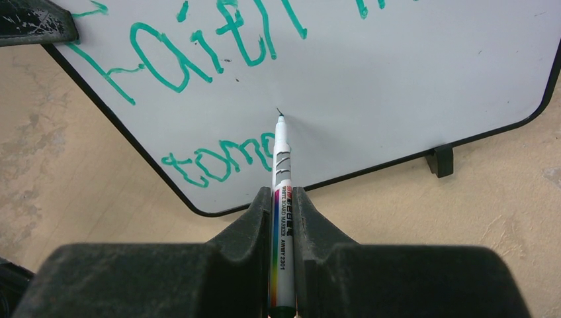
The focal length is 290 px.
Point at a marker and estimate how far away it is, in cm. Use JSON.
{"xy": [281, 275], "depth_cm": 9.9}
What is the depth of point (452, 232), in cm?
24.4
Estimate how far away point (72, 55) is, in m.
0.168
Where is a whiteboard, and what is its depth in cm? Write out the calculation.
Pixel: (394, 77)
Opposite edges: (100, 107), (542, 107)
Size in pixels = 542 - 100 = 442 px
Actual size: about 31.9 cm
Distance = focal length * actual size / size in pixels = 290 * 31.9 / 442 = 20.9 cm
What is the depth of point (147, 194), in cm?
31.4
